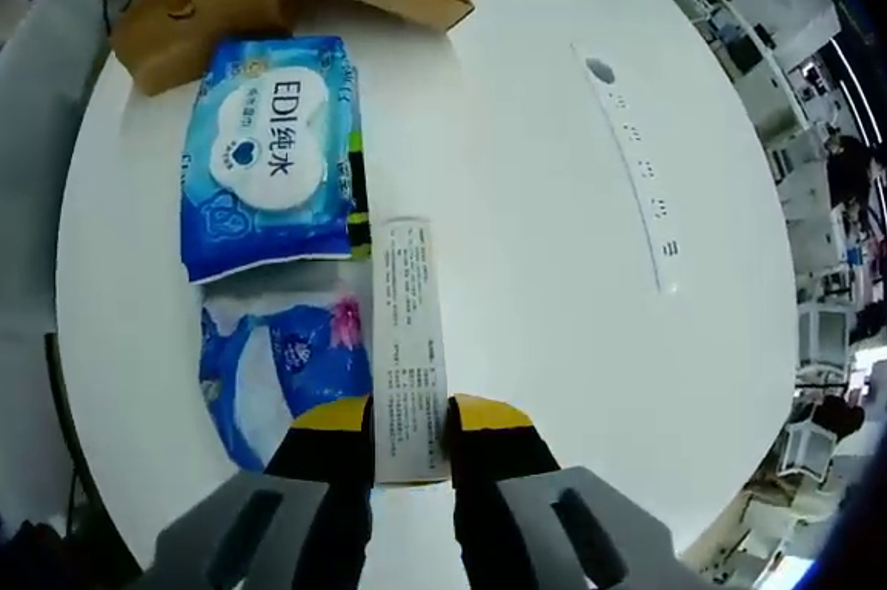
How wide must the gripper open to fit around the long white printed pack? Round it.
roughly 1 inch

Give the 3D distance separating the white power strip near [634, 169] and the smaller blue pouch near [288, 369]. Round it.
Looks like 13 inches.

